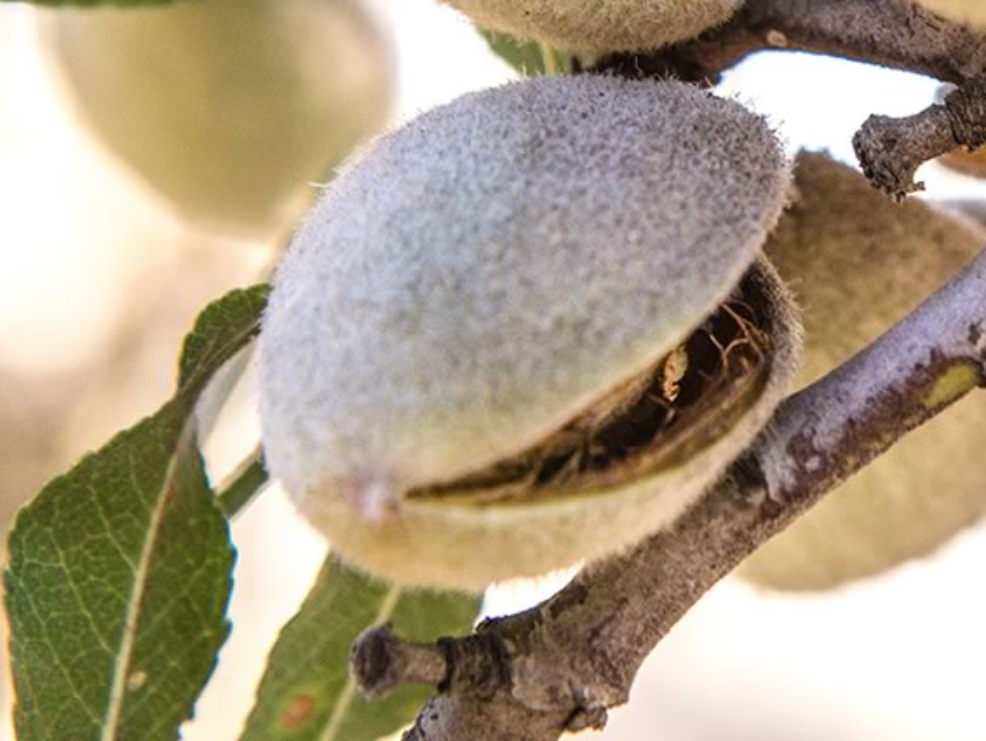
Distance of the fuzzy almond husk at (513, 318) from the lens?
17.7 cm
Distance of the small twig at (821, 33) from the lens?
21.1 cm
Would you mind estimating how wide the fuzzy almond husk at (513, 318) is?
2.8 cm
